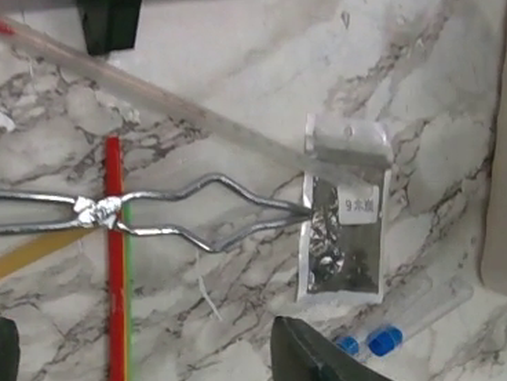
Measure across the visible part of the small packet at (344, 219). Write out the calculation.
Physical span ≈ 9.4 cm
Opposite edges: (340, 299), (351, 120)
Apparent span = sqrt((351 - 340)^2 + (299 - 120)^2) = 179 px
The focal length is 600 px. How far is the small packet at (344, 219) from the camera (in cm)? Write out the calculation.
Depth = focal length * physical span / apparent span = 600 * 9.4 / 179 = 31.5 cm
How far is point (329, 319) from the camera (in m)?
0.322
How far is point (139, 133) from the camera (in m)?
0.256
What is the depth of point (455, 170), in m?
0.360
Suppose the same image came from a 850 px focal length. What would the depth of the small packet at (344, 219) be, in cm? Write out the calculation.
Depth = focal length * physical span / apparent span = 850 * 9.4 / 179 = 44.6 cm
